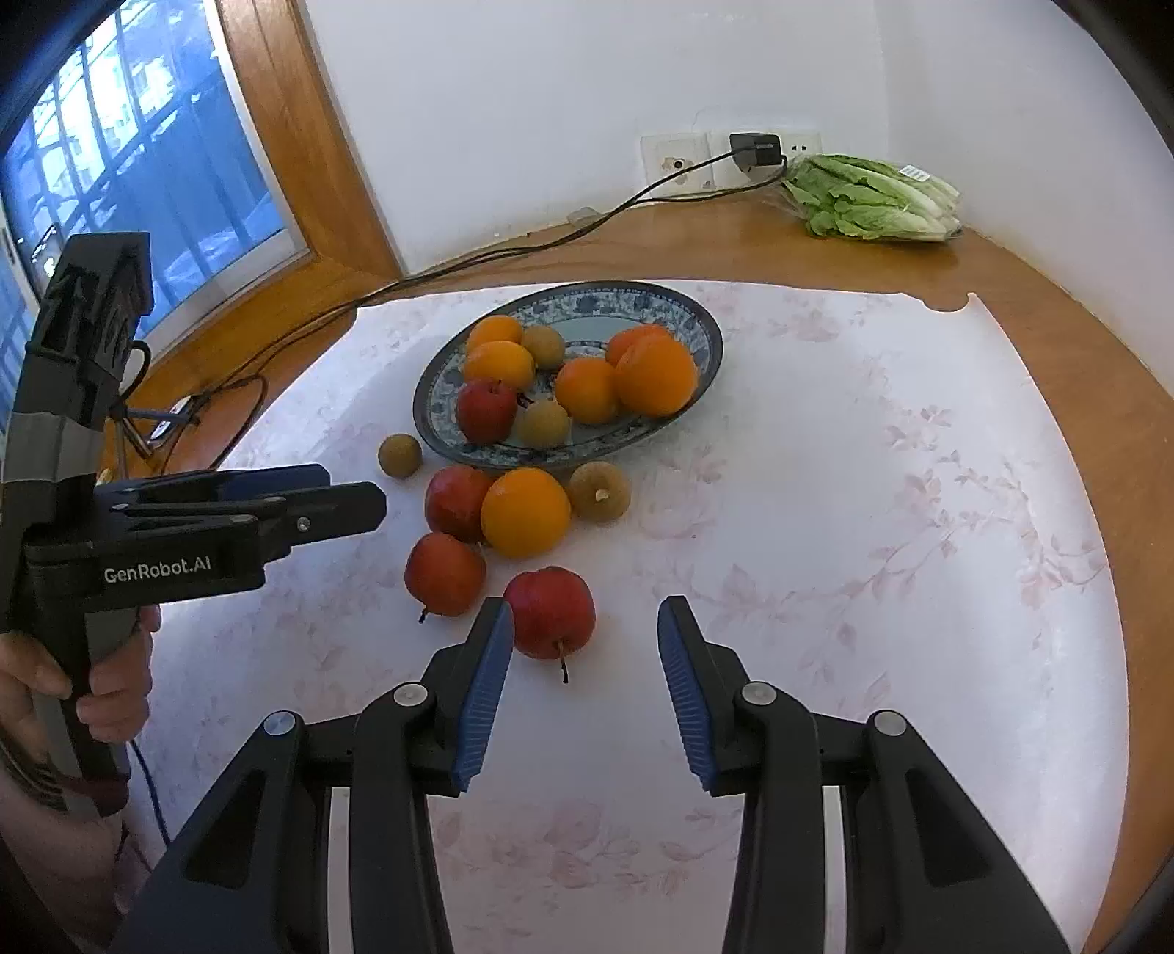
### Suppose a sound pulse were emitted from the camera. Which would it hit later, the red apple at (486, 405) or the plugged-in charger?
The plugged-in charger

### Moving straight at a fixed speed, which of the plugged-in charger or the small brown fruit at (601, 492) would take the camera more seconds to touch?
The plugged-in charger

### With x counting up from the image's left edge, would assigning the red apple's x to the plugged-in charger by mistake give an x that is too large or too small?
Too small

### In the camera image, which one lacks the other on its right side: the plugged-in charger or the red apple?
The plugged-in charger

